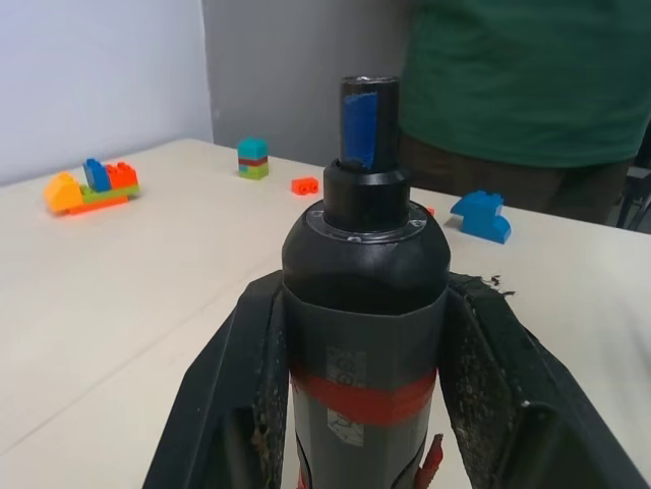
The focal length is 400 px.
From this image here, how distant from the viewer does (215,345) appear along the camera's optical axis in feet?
0.226

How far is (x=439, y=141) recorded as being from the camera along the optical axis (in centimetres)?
63.7

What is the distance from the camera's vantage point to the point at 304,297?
0.248 ft

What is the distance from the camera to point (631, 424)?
234mm

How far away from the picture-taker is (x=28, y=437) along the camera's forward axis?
0.214m

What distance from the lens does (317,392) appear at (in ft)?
0.274

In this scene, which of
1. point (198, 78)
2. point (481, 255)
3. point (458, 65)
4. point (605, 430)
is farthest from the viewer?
point (198, 78)

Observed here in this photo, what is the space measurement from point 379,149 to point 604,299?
0.370 metres

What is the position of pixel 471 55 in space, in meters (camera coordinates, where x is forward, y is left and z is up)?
(0.562, -0.206, 0.270)

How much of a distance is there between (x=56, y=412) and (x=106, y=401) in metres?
0.026

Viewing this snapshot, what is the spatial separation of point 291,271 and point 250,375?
22 mm

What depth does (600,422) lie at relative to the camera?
59 millimetres

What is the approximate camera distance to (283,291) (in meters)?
0.082

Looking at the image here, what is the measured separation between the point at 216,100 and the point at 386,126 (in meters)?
0.883

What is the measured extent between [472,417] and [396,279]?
0.093 ft

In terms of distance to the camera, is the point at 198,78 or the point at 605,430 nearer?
the point at 605,430

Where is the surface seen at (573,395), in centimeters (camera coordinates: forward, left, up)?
(6.1, -3.8, -2.3)

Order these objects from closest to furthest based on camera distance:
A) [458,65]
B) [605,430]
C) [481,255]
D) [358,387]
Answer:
[605,430] → [358,387] → [481,255] → [458,65]

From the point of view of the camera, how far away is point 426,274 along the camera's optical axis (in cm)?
7.2

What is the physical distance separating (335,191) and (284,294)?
0.92 inches

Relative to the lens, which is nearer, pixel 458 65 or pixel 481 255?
pixel 481 255

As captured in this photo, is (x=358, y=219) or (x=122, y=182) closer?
(x=358, y=219)

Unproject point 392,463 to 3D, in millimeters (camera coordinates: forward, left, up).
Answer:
(89, -15, -48)
